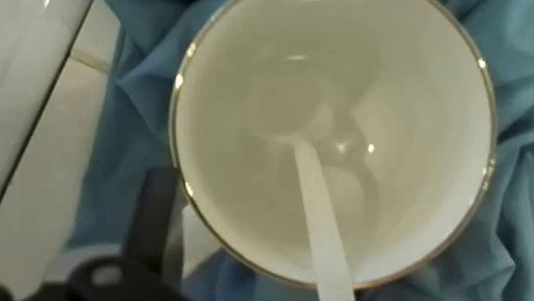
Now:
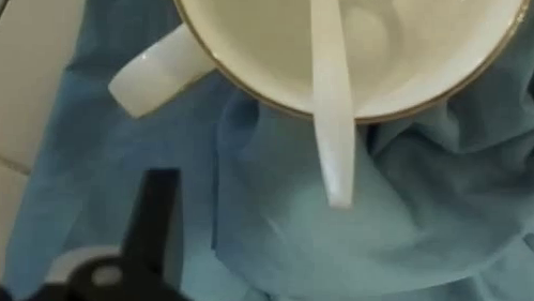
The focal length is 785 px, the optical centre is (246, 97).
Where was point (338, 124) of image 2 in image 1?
[340, 296]
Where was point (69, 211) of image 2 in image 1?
out of view
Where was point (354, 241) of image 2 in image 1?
out of view
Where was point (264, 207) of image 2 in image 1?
out of view
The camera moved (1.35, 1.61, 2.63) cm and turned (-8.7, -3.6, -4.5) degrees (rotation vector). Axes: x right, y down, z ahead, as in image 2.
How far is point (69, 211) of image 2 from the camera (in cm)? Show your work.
Same point in image 1: out of view, so can't triangulate
Depth ≈ 27.8 cm
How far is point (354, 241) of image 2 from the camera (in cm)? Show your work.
Same point in image 1: out of view, so can't triangulate
Depth ≈ 25.5 cm
